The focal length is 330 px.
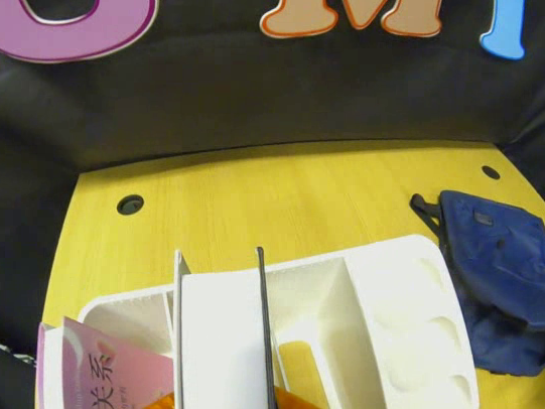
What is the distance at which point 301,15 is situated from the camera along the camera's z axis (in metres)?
0.36

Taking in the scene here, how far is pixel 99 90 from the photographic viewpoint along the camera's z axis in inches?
15.32

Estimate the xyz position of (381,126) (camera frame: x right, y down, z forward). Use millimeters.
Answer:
(231, -193, 643)

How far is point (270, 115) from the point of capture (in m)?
0.55

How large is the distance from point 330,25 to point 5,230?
0.68m

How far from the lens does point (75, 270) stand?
1.438 feet

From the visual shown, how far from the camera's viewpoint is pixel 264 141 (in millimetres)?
620

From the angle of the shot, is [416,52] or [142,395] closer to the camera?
[142,395]

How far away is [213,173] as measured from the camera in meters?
0.63

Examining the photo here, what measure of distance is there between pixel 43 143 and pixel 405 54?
2.098 ft

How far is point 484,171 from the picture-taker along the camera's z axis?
74.7 cm

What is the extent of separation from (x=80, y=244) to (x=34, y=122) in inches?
9.92

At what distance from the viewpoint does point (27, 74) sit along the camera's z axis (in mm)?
310

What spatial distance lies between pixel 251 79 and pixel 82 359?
45.4cm

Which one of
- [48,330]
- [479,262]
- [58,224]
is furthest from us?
[58,224]

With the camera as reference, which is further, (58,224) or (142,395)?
(58,224)

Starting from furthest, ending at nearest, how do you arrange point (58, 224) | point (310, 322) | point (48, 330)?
1. point (58, 224)
2. point (310, 322)
3. point (48, 330)

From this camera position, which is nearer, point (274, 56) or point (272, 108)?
point (274, 56)

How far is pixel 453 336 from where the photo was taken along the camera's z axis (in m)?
0.25

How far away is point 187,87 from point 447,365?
0.50 m

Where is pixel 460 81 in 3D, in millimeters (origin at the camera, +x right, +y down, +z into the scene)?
(401, -311, 550)

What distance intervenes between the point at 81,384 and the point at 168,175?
51.6 centimetres

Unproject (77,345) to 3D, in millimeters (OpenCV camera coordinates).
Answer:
(-130, 103, 167)
